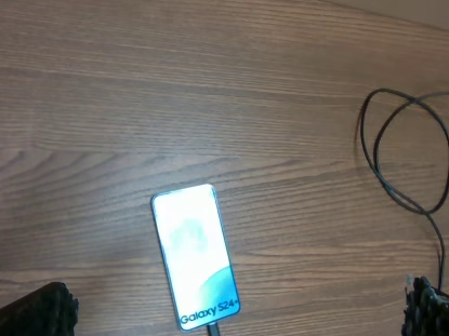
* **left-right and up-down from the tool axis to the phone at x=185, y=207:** Left: 68 millimetres; down: 142 millimetres.
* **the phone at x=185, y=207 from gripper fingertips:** 324 millimetres.
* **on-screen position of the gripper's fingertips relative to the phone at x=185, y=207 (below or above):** Below.
